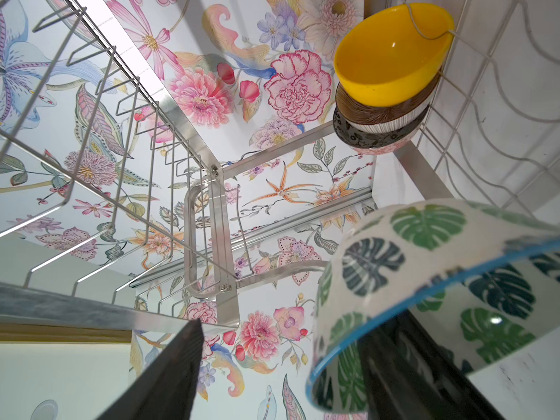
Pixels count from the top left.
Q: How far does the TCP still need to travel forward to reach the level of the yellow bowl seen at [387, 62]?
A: 24.8 cm.
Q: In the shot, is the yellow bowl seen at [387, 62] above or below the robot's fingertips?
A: Above.
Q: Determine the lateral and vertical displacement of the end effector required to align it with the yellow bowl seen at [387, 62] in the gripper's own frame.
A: Right by 12.4 cm and up by 10.2 cm.
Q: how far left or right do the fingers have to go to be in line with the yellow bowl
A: Right by 12.4 cm.
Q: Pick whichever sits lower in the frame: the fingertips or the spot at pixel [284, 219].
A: The fingertips.
